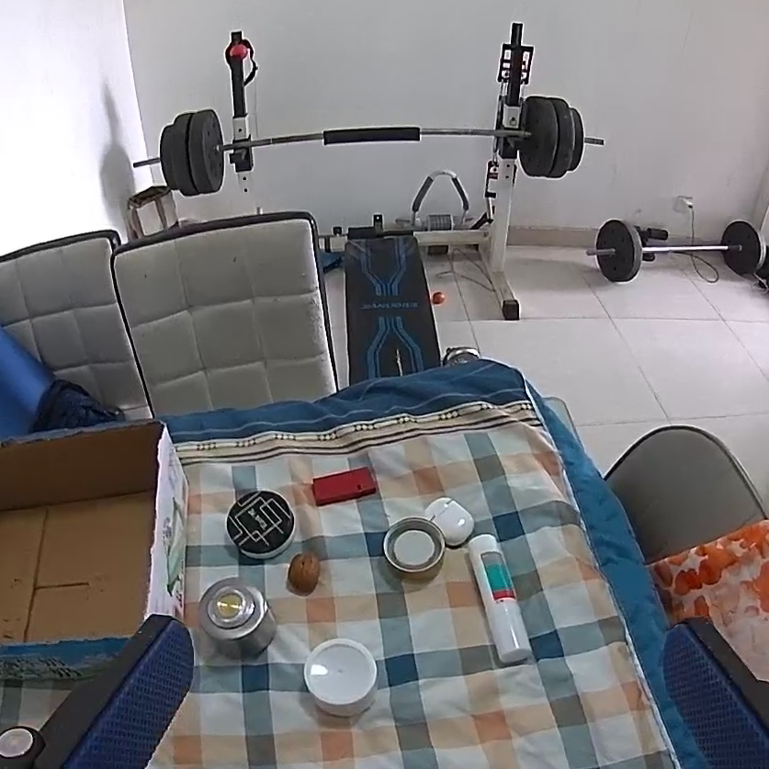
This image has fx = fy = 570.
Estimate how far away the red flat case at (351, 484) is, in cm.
68.6
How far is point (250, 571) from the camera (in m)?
0.600
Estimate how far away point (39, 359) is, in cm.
110.1
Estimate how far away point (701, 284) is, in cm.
252.0
